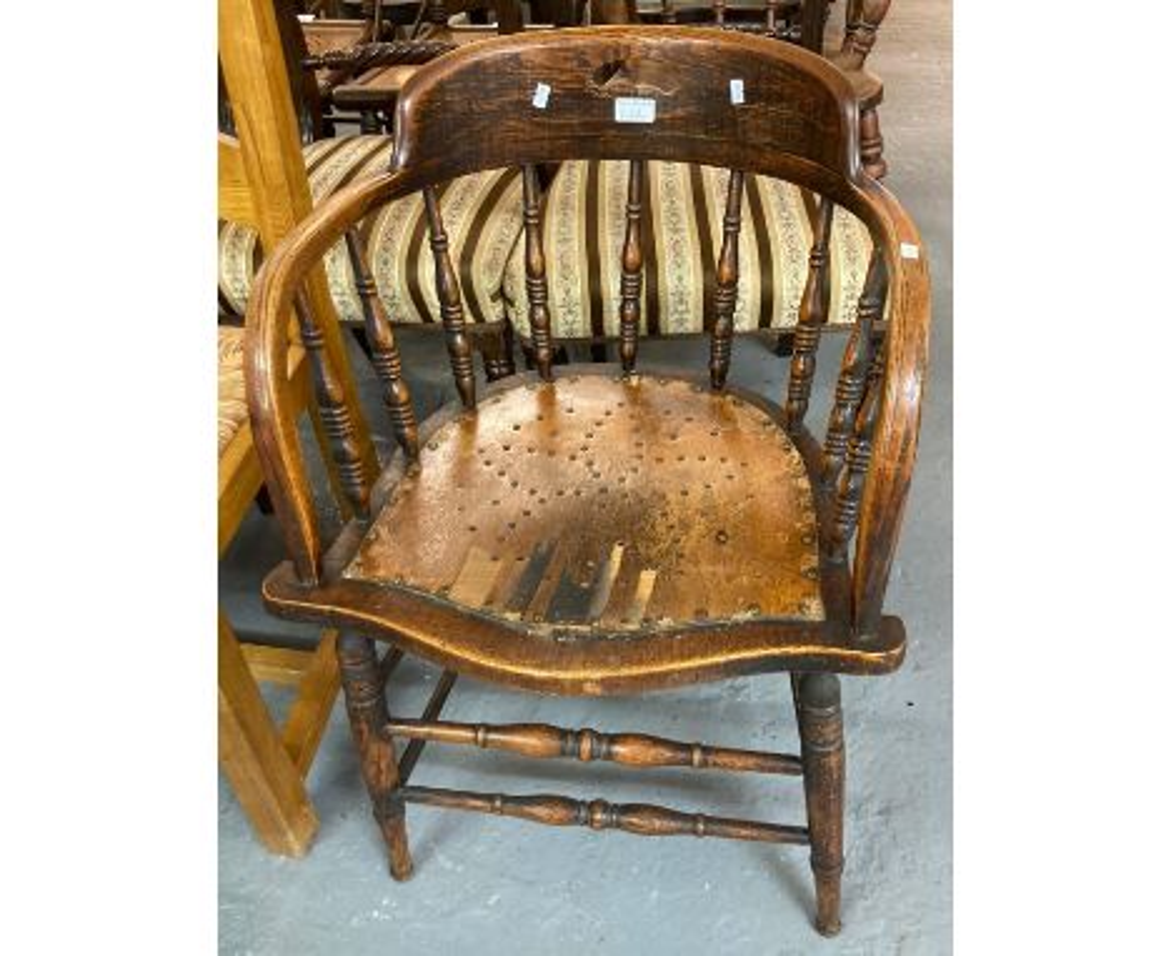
[INFO] the bentwood chair at column 606, row 449 depth estimate: 1.63 metres
[INFO] closest to lens, the chair back crest rail at column 586, row 123 or the upholstered seat cushion at column 679, row 251: The chair back crest rail
[INFO] pixel column 912, row 744 z distance from camera: 1.88 metres
[INFO] closest to lens, pixel column 256, row 151 or pixel column 616, row 639: Pixel column 616, row 639
[INFO] pixel column 599, row 96 camera distance: 1.59 metres
[INFO] Euclidean distance the bentwood chair at column 606, row 449 to the chair back crest rail at column 586, row 123: 0.32 metres
[INFO] distance from pixel column 599, row 96 to the upholstered seat cushion at column 679, row 251: 0.37 metres
